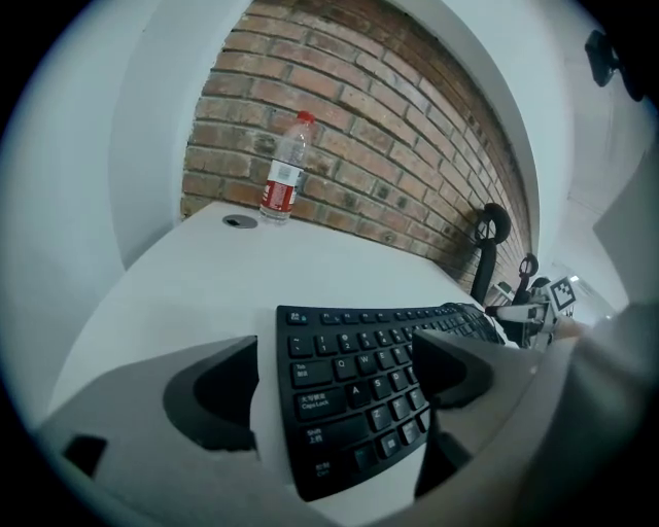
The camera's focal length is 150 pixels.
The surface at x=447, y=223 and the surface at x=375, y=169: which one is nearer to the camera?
The surface at x=375, y=169
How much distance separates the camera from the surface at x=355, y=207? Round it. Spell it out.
Forty-one centimetres
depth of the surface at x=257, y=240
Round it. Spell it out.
Twenty-four centimetres
